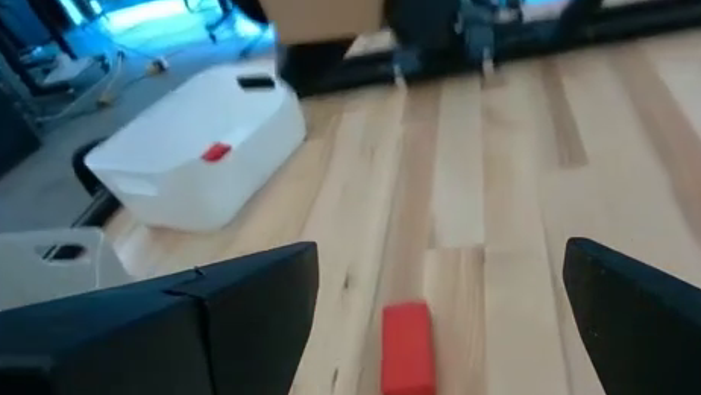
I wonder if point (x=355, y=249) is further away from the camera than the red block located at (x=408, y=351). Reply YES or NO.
YES

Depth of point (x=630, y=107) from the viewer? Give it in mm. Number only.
434

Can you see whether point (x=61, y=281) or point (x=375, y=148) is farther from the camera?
point (x=375, y=148)

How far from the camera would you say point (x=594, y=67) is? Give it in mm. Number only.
503

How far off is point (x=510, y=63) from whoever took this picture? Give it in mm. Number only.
567

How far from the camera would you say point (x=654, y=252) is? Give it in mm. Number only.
307

